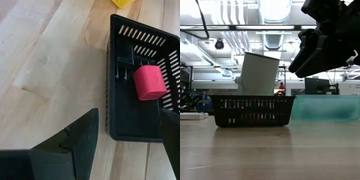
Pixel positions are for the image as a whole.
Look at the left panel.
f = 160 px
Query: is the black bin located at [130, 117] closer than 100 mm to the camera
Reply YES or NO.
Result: NO
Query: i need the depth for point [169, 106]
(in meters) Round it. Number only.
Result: 0.21
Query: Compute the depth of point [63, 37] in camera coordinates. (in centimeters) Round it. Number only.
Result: 23
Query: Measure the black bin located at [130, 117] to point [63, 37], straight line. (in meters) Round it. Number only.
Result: 0.14
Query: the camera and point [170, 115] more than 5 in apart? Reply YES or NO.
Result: NO
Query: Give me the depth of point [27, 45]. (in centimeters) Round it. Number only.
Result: 21
